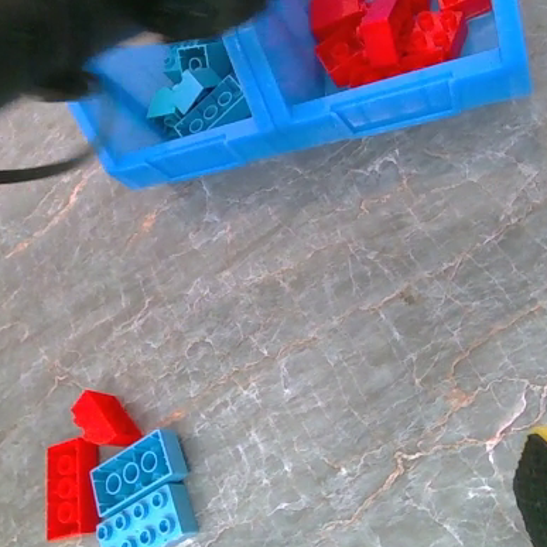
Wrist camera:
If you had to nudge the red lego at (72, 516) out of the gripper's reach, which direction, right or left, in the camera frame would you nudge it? left
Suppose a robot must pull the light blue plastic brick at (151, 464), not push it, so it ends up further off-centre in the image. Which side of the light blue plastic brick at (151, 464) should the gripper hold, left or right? left
